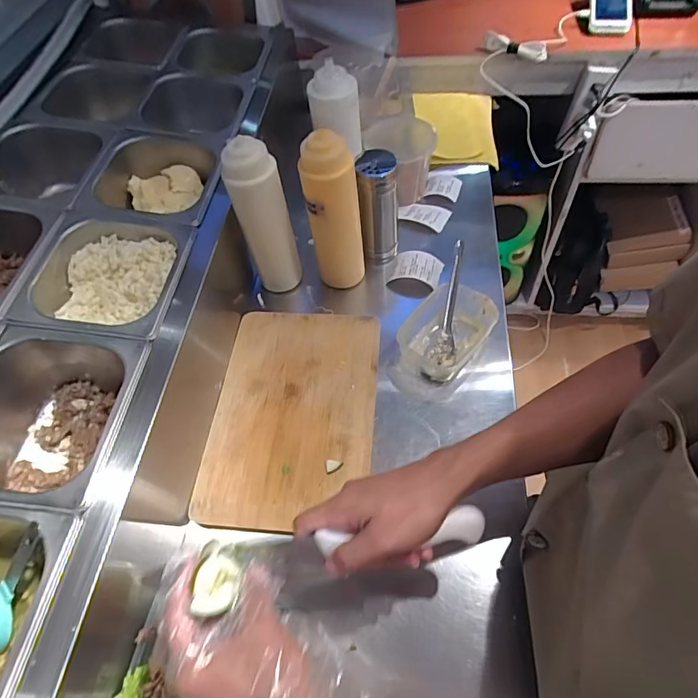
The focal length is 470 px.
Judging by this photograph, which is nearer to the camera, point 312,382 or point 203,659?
point 203,659

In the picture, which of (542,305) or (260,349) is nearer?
(260,349)

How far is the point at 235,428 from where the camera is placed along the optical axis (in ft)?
1.90

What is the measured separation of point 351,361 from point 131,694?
1.319 ft

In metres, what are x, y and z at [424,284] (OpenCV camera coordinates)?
(0.111, -0.095, 0.685)

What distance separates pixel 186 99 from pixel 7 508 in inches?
27.48

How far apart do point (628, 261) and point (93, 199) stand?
1419mm

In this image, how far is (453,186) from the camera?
31.71 inches

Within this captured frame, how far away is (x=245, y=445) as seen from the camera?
1.854ft

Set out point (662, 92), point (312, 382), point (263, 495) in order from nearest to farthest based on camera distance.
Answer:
point (263, 495)
point (312, 382)
point (662, 92)

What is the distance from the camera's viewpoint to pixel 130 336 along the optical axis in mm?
491

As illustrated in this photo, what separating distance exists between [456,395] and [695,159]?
38.15 inches

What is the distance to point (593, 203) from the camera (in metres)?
1.37

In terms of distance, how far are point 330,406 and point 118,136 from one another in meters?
0.50

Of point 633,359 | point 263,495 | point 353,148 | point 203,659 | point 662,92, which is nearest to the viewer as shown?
point 203,659

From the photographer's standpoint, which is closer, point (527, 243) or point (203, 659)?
point (203, 659)

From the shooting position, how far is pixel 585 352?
1.65m

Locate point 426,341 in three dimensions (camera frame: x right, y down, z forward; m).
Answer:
(0.107, -0.010, 0.641)

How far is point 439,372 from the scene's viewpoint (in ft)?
1.94

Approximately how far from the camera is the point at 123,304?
0.56m

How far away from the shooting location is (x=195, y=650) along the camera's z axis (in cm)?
30.5

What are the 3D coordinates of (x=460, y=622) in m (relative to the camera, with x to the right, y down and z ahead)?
(0.110, 0.270, 0.458)

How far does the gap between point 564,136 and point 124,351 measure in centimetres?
103.2
